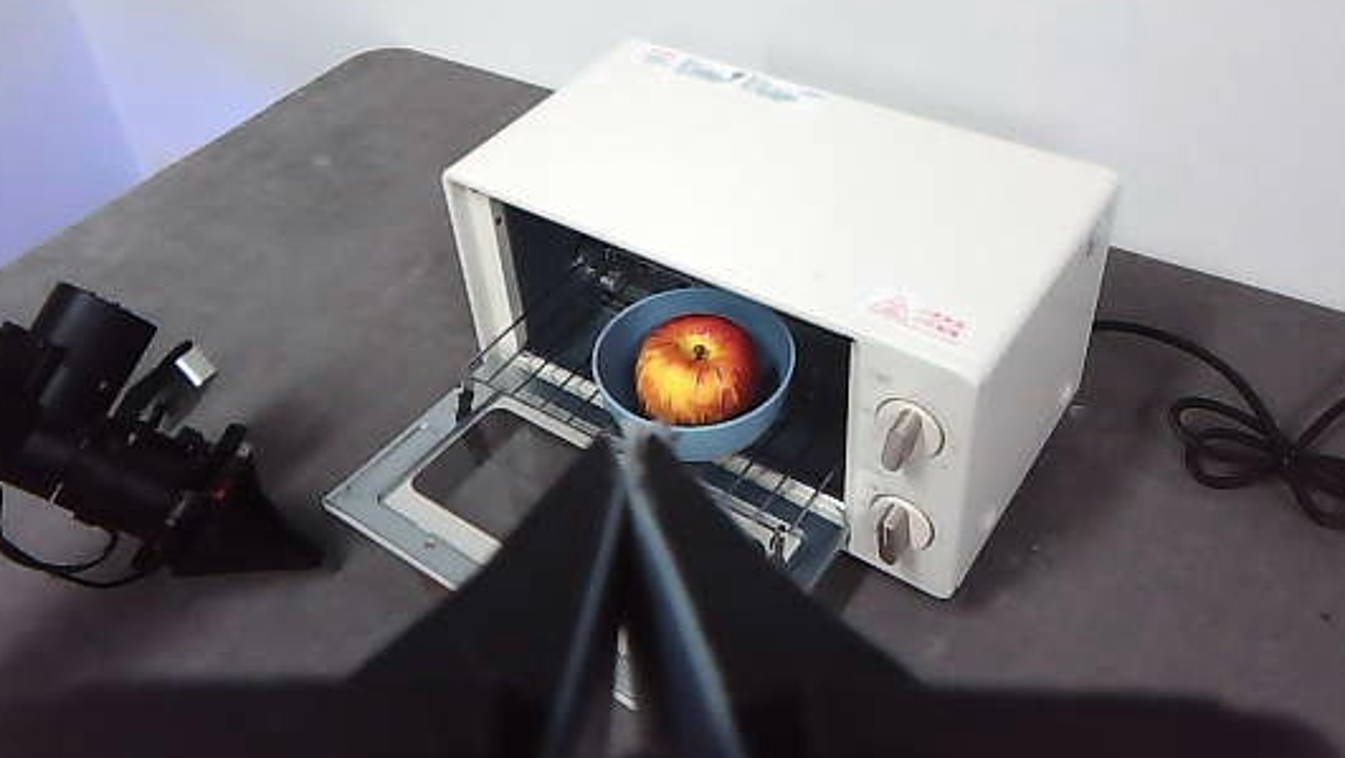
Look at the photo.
Side to side, the width of the apple located at (695, 368) is about 7.1 centimetres.
In camera coordinates, the apple located at (695, 368) has a depth of 64.6 centimetres.
